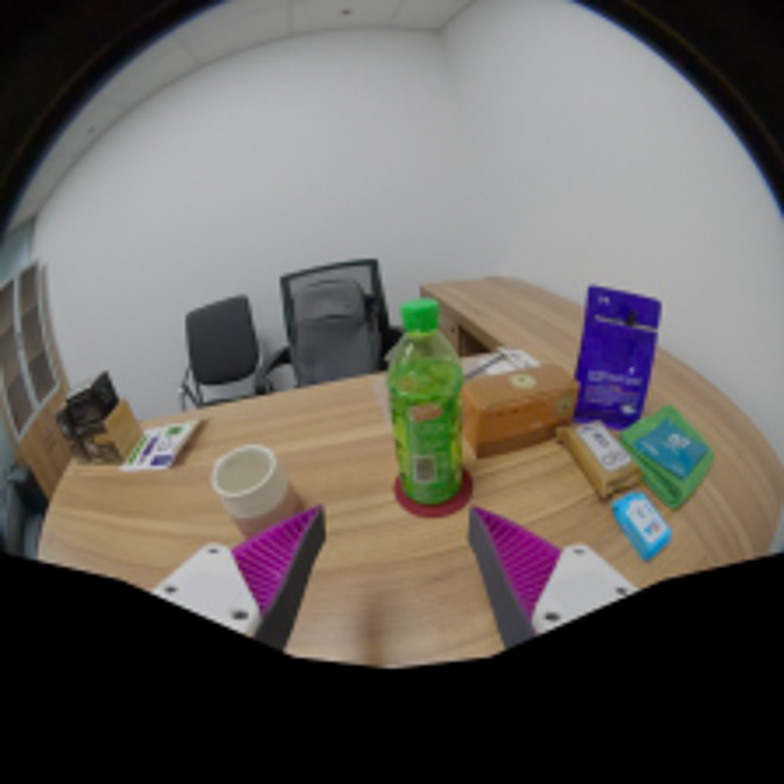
pos of the purple packet relative to cam, x right, y up, z backward, in cm
Answer:
(29.7, 8.2, -31.0)
What is the position of the green plastic bottle in cm, measured from the camera along the axes x right, y up, z backward?
Answer:
(2.4, 1.3, -23.0)
